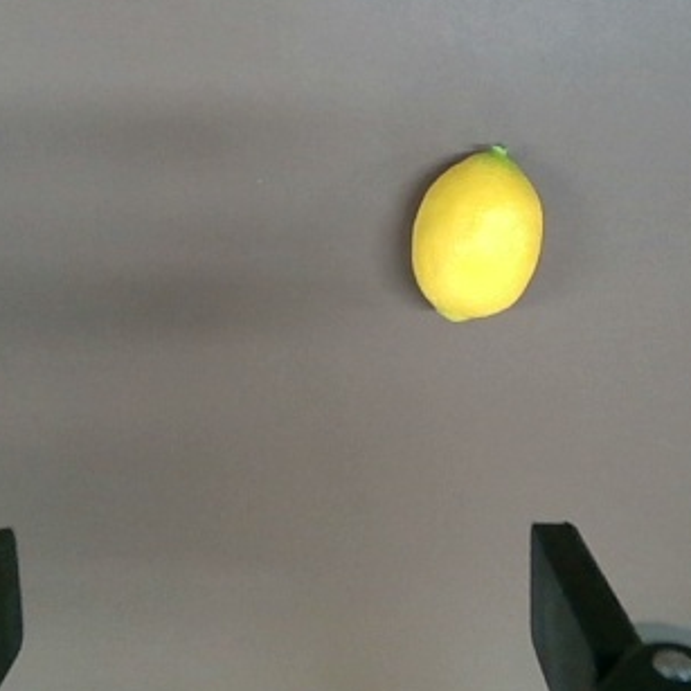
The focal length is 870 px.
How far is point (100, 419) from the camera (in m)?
0.519
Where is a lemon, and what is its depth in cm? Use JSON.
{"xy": [480, 217], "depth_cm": 43.0}
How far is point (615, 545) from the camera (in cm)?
52.5
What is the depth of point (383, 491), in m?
0.523
